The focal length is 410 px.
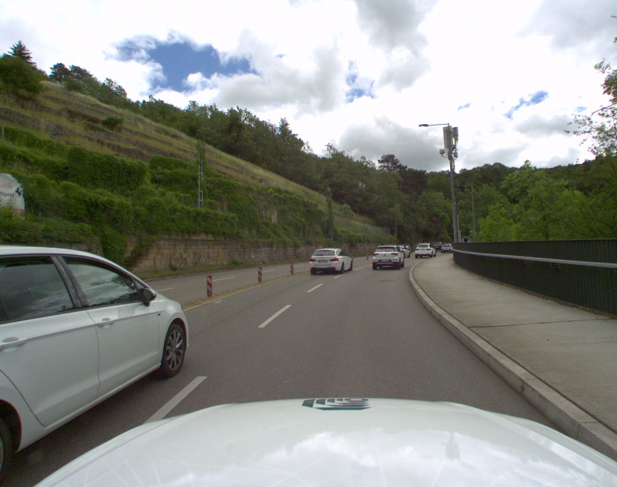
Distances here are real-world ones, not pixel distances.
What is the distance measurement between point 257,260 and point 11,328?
105ft

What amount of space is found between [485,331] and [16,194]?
16950 millimetres

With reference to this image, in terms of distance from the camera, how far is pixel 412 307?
9925 millimetres

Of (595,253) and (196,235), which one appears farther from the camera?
(196,235)

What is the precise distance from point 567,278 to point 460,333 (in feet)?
11.2

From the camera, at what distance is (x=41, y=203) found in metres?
16.7

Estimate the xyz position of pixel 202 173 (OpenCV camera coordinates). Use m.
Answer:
(-7.27, -4.77, 28.53)

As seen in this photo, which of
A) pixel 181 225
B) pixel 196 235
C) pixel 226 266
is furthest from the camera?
pixel 226 266

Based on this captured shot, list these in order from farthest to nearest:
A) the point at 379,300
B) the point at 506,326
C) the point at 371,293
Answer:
the point at 371,293, the point at 379,300, the point at 506,326

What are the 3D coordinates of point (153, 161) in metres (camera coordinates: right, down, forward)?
(-12.03, -6.34, 32.43)

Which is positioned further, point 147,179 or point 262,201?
point 262,201

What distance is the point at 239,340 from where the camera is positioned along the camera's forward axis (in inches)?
265

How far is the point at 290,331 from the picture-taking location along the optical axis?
732 centimetres

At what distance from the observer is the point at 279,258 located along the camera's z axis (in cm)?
3849

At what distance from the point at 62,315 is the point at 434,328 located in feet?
19.4

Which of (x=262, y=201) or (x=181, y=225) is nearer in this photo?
(x=181, y=225)

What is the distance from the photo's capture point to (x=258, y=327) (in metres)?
7.75

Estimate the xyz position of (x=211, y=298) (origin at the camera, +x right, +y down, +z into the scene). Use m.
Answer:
(-2.86, 1.61, 12.21)

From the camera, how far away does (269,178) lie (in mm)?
60833

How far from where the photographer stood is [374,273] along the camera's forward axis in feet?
73.5

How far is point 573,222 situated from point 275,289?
9406mm

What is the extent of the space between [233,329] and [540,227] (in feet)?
34.8

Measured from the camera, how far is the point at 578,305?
24.8 feet
